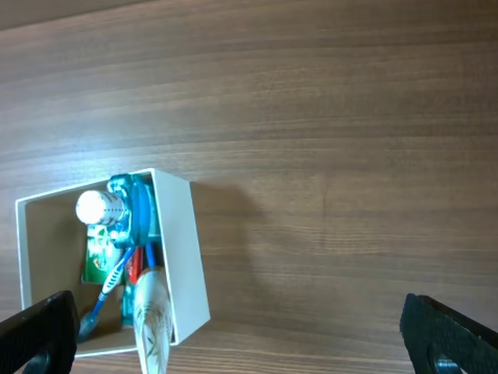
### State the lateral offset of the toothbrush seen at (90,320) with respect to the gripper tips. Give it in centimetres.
21.5 centimetres left.

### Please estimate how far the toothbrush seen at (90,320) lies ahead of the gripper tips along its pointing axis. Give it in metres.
0.263 metres.

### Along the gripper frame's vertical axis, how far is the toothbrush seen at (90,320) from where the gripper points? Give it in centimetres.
28.2 centimetres down.

